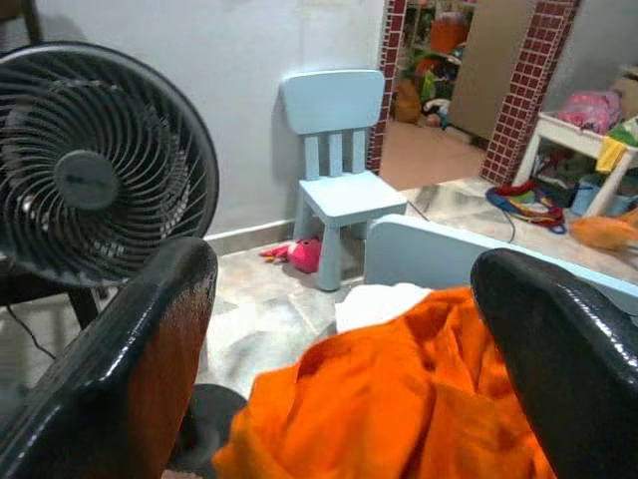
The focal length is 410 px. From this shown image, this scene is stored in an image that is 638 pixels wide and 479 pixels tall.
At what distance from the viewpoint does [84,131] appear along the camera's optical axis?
1.421 feet

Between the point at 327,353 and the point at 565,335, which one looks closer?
the point at 565,335

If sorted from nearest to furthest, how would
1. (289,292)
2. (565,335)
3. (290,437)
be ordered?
(565,335) < (290,437) < (289,292)

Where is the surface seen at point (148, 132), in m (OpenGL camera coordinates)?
(-0.189, 0.116, -0.443)

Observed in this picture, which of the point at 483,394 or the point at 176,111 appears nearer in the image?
the point at 483,394

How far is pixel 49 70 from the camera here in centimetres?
41.5

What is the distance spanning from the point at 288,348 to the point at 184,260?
116.6cm

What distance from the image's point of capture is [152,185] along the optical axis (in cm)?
46.5

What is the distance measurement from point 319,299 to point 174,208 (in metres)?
0.940

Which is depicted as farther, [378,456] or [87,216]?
[87,216]

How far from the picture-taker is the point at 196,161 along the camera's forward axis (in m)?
0.466

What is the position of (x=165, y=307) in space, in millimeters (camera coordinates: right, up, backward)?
(-26, -12, -68)

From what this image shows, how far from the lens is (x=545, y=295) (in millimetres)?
74

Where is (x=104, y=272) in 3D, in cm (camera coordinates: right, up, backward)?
(-26.1, -4.1, -48.9)

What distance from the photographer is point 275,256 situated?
152.6cm

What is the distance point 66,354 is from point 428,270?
0.528 meters

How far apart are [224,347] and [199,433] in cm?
29.2

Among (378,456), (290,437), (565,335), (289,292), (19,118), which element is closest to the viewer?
(565,335)

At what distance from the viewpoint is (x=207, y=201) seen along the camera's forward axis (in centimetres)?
48.9

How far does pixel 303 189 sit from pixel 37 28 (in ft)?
2.710

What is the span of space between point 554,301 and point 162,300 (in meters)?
0.068

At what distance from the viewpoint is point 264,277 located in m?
1.442

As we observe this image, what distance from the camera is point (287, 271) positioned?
1.476 metres
